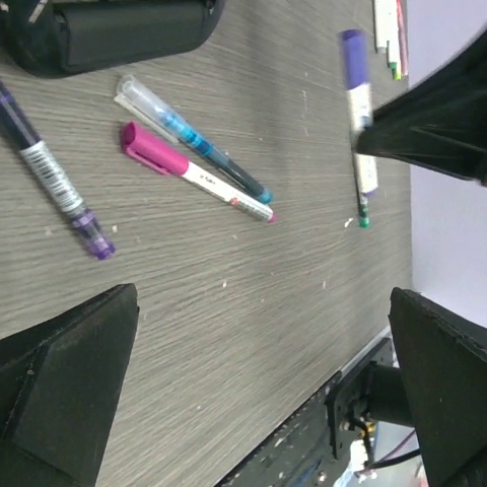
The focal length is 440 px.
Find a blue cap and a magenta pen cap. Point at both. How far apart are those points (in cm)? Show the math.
Blue cap: pixel (351, 38), depth ≈ 23.3 cm
Magenta pen cap: pixel (145, 147), depth ≈ 21.6 cm
Gap across the image ≈ 12.2 cm
Depth gap = 23.3 - 21.6 = 1.7 cm
Total distance = sqrt(gap across the image^2 + depth gap^2) = sqrt(12.2^2 + 1.7^2) = 12.3 cm
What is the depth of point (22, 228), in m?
0.174
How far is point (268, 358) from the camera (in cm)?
33.9
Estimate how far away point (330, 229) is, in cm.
43.5
